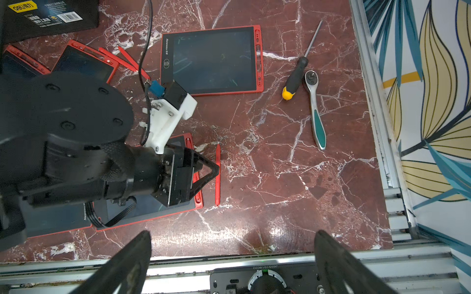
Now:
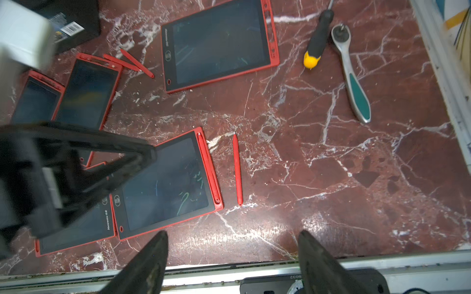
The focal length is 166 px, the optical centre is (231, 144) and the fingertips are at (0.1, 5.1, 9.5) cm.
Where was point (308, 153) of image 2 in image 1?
[277, 168]
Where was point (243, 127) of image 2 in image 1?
[227, 138]
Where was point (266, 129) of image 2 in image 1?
[247, 143]
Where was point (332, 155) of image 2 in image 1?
[295, 171]
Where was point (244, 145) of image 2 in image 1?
[226, 154]
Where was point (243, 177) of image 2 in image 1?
[222, 182]
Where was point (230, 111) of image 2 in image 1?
[218, 123]
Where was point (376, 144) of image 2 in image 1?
[327, 166]
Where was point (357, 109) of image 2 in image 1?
[317, 138]
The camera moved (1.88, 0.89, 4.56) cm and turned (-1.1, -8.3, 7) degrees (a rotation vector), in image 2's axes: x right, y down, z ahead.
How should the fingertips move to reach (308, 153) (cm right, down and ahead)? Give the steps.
Same point in image 1: (277, 168)
Lens distortion: small
Without the rotation = (277, 168) rotated by (1.1, 8.3, -7) degrees = (307, 158)
Parallax in y = 158 − 153 = 5 px, too small to triangulate
Depth by eye ≈ 26.4 cm
Right of the camera = (x − centre x) × depth / focal length = (308 − 231) × 26.4 / 166 = 12.2 cm
Down from the camera = (y − centre y) × depth / focal length = (153 − 144) × 26.4 / 166 = 1.4 cm
Offset = (right, down, depth) − fingertips = (12.2, 1.4, 26.4) − (0.1, 5.1, 9.5) = (12.1, -3.7, 16.9) cm
Between the fingers? no
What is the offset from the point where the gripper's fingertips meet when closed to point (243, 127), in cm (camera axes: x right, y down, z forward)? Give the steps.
Same point in image 1: (227, 138)
Lens distortion: small
Without the rotation = (227, 138) rotated by (1.1, 8.3, -7) degrees = (250, 134)
Parallax in x = 250 − 243 = 7 px, too small to triangulate
Depth by eye ≈ 29.2 cm
Right of the camera = (x − centre x) × depth / focal length = (243 − 231) × 29.2 / 166 = 2.1 cm
Down from the camera = (y − centre y) × depth / focal length = (127 − 144) × 29.2 / 166 = -3.0 cm
Offset = (right, down, depth) − fingertips = (2.1, -3.0, 29.2) − (0.1, 5.1, 9.5) = (2.0, -8.1, 19.7) cm
Between the fingers? no
